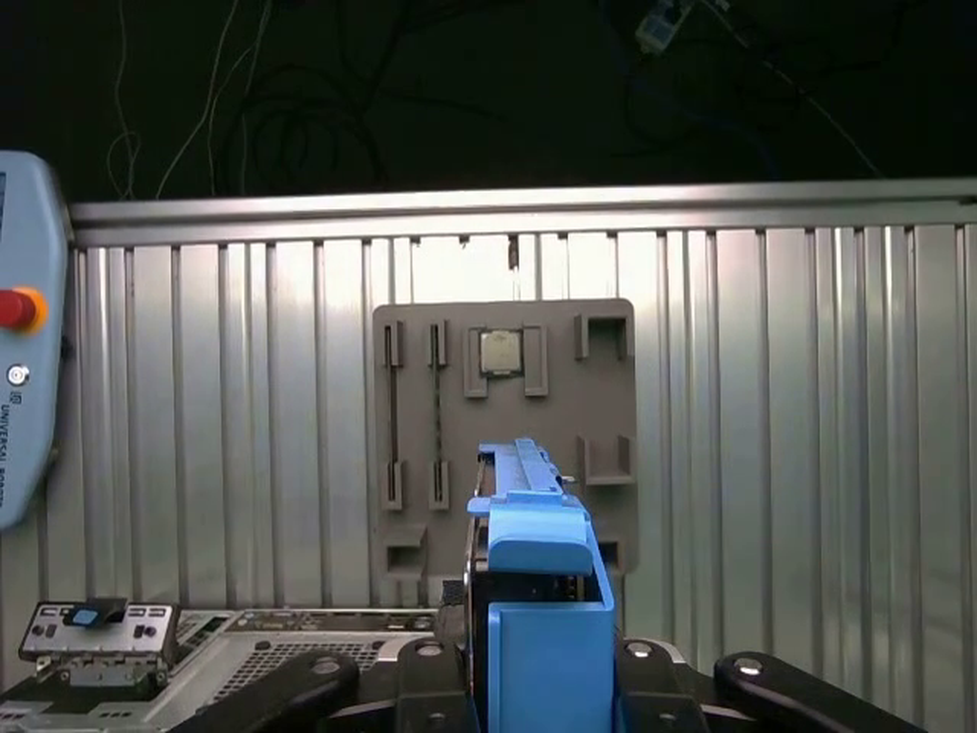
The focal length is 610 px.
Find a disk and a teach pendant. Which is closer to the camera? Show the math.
Disk: pixel (535, 581), depth ≈ 10.9 cm
Teach pendant: pixel (23, 338), depth ≈ 46.3 cm
Compare the depths: 10.9 < 46.3
Answer: disk
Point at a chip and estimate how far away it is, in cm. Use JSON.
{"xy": [496, 351], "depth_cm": 47.3}
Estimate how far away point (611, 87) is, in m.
1.32
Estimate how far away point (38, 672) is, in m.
0.37
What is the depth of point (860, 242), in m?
0.49
